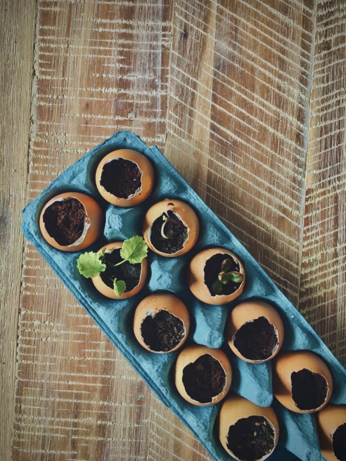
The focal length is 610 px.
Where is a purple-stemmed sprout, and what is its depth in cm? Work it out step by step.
Pixel: (168, 219)
Edges: (165, 238), (171, 202)
Size in pixels = sqrt((171 - 165)^2 + (238 - 202)^2) = 36 px
Physical size ≈ 2.6 cm
Distance = focal length * physical size / size in pixels = 610 * 2.6 / 36 = 44.1 cm
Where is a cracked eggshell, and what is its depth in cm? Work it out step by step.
Pixel: (249, 316)
Edges: (226, 322), (283, 326)
Size in pixels = sqrt((283 - 226)^2 + (326 - 322)^2) = 57 px
Physical size ≈ 4.2 cm
Distance = focal length * physical size / size in pixels = 610 * 4.2 / 57 = 44.9 cm
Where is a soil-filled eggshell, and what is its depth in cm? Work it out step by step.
Pixel: (254, 337)
Edges: (247, 300), (262, 361)
Size in pixels = sqrt((262 - 247)^2 + (361 - 300)^2) = 63 px
Physical size ≈ 4.6 cm
Distance = focal length * physical size / size in pixels = 610 * 4.6 / 63 = 44.5 cm
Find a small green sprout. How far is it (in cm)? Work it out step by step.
Pixel: (127, 254)
Edges: (80, 272), (147, 248)
Size in pixels = sqrt((147 - 80)^2 + (272 - 248)^2) = 71 px
Physical size ≈ 5.0 cm
Distance = focal length * physical size / size in pixels = 610 * 5.0 / 71 = 43.0 cm
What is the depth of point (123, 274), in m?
0.450
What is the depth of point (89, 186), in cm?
45.8
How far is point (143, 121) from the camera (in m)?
0.517
